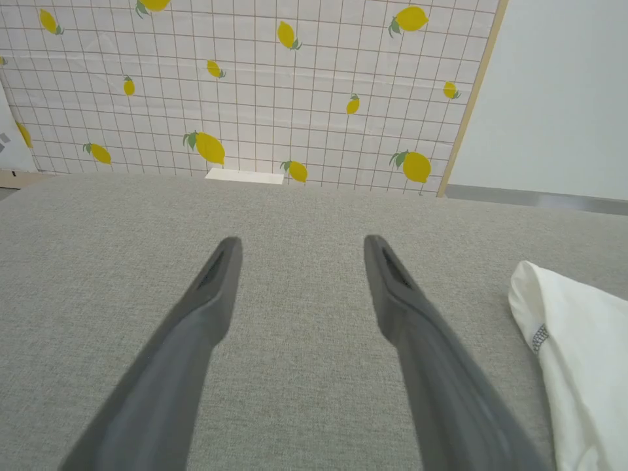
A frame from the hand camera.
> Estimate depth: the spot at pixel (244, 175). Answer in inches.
Its depth is about 36.5 inches.
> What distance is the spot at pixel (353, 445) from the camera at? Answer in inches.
About 6.9 inches from the camera.
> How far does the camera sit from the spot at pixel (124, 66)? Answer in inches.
30.5 inches, roughly.
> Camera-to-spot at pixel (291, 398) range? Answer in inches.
Somewhere near 7.6 inches.
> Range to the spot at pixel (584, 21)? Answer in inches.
Around 34.2 inches.
